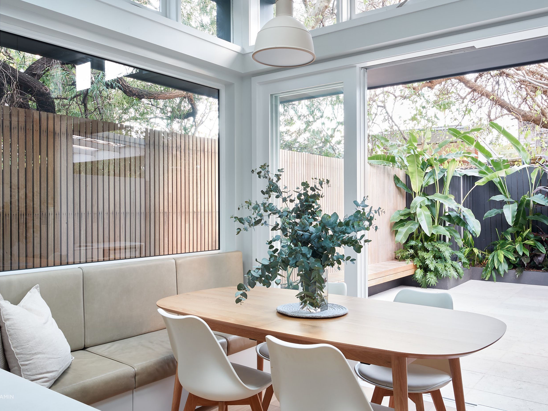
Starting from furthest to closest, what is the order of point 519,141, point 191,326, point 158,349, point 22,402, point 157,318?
point 519,141 > point 157,318 > point 158,349 > point 191,326 > point 22,402

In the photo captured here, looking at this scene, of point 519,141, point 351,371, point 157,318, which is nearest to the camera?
point 351,371

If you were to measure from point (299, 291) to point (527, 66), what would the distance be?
5825mm

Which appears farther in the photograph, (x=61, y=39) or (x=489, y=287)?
(x=489, y=287)

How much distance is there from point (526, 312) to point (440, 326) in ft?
12.9

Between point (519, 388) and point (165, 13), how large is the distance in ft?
12.8

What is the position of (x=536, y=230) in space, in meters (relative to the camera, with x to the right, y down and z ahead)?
(3.83, 0.36, 6.59)

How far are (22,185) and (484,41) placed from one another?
311cm

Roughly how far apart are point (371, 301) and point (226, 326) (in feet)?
2.96

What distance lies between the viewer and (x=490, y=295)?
604cm

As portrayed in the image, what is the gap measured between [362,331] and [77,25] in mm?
2592

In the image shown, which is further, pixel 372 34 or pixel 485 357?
pixel 485 357

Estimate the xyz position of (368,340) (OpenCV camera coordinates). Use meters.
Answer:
(0.37, 0.54, 1.78)

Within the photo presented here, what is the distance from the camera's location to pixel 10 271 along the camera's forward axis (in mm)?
2652

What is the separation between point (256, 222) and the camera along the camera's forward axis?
225 centimetres

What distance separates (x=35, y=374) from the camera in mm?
2125

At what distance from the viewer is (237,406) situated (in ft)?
9.79

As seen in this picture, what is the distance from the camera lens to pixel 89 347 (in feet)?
9.17

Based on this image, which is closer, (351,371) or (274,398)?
(351,371)

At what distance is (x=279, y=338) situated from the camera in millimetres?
1971

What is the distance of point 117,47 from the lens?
3180mm

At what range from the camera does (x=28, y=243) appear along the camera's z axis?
2.74 meters

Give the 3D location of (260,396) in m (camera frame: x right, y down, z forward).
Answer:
(-0.07, 1.03, 2.41)
